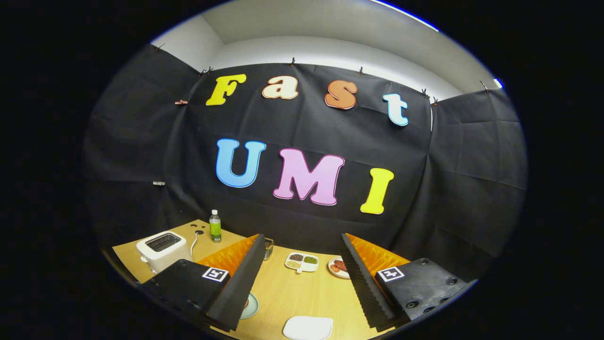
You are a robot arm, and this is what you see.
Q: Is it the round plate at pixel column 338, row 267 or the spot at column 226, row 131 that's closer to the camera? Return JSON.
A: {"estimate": "round plate at pixel column 338, row 267"}
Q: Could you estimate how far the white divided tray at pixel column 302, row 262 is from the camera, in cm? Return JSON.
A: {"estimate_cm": 62.1}
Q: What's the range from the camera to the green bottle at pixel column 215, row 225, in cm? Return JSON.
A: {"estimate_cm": 66.1}
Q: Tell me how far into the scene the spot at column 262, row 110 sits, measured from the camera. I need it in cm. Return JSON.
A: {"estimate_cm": 87.8}
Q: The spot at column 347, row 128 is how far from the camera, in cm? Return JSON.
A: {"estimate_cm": 85.1}
